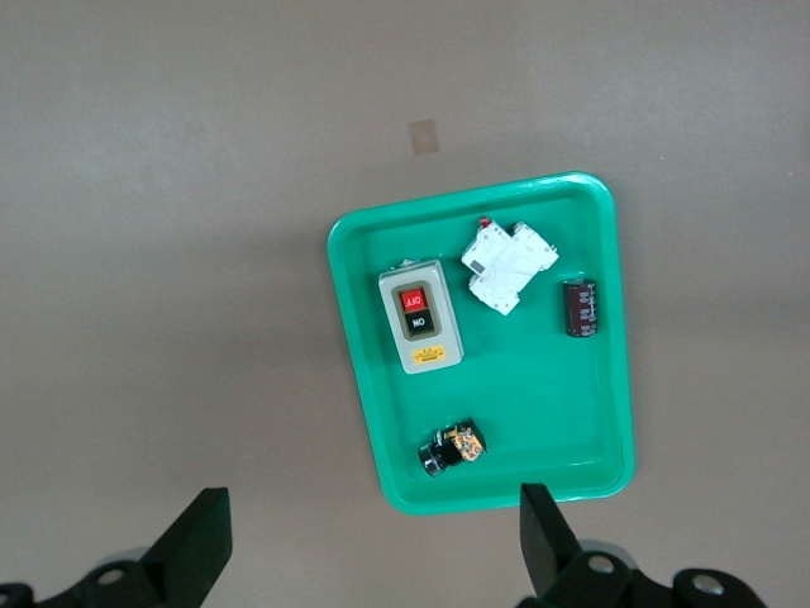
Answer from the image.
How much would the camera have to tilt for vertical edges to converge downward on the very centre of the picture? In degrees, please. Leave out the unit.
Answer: 17
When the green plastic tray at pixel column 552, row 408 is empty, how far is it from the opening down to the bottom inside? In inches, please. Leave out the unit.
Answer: 1.1
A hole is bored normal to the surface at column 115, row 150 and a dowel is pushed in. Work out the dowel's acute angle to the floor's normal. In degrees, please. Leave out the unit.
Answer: 0
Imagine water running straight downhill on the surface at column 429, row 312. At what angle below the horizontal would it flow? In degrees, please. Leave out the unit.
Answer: 7
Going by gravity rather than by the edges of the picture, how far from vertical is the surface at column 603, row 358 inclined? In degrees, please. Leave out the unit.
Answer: 23
